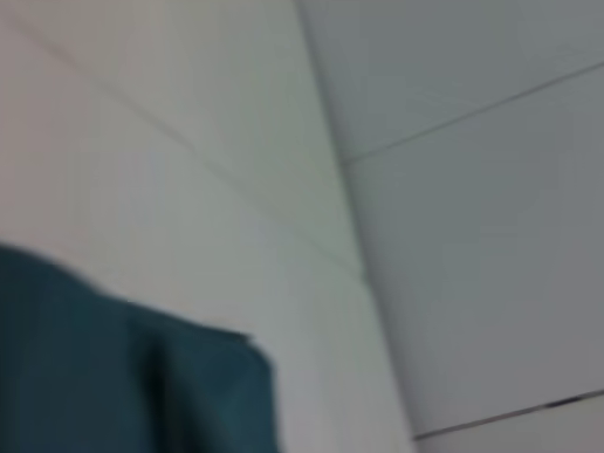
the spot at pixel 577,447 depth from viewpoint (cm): 81.3
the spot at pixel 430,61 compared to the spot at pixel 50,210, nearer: spot at pixel 50,210
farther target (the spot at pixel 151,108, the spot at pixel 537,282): spot at pixel 537,282
